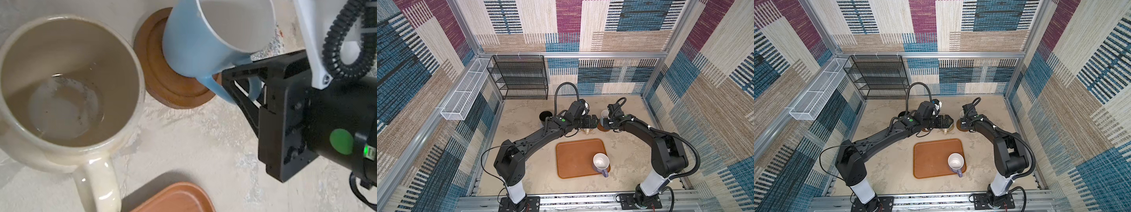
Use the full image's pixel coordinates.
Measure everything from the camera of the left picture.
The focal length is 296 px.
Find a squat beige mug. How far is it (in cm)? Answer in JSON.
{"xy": [64, 94], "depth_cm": 26.2}
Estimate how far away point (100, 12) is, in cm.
30.2
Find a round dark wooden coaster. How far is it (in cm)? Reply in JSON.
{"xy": [154, 72], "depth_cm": 30.8}
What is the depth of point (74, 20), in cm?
19.5
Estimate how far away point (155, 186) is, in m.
0.290
